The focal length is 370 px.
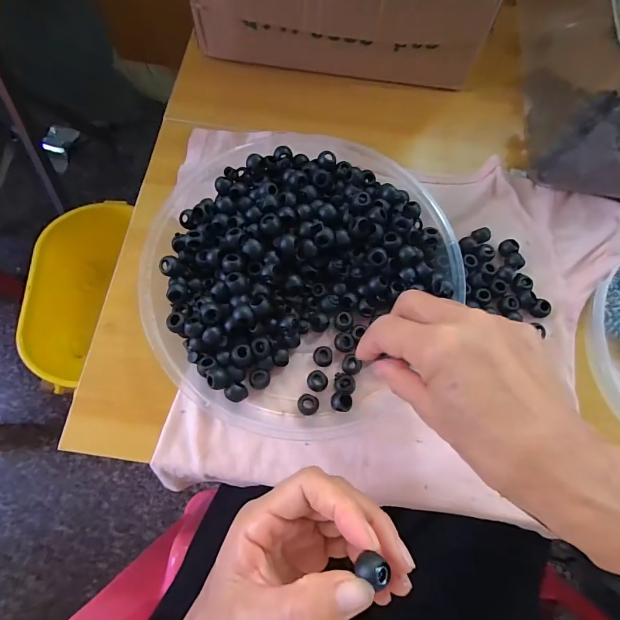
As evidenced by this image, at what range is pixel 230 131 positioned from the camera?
34.6 cm

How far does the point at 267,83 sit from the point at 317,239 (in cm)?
20.4

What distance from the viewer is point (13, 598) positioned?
67.0 centimetres

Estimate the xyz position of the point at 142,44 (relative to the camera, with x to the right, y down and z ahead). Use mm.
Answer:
(-277, -439, 615)

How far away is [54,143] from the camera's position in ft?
3.06

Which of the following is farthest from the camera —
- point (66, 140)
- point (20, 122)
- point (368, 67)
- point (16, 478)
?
point (66, 140)

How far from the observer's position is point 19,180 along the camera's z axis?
976 mm

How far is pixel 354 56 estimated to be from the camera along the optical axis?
1.144ft

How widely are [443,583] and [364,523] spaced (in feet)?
0.86

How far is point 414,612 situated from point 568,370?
26.7 cm

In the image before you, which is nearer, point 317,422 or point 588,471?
point 588,471

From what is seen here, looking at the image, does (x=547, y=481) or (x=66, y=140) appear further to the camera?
(x=66, y=140)

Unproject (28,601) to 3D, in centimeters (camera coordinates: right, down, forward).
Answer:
(-50.8, 52.6, 67.0)

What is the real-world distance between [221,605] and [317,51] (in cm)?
42.5

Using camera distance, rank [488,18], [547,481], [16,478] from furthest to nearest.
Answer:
[16,478], [488,18], [547,481]

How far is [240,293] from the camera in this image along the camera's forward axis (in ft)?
0.90

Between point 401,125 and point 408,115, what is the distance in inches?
0.48

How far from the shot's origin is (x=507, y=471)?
16.6cm

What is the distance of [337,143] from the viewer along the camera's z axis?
1.059 feet

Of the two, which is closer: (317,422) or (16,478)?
(317,422)

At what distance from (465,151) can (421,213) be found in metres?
0.10

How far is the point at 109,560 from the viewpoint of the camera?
699 millimetres

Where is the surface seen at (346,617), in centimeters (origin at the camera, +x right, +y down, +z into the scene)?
(1.6, 13.5, 16.3)
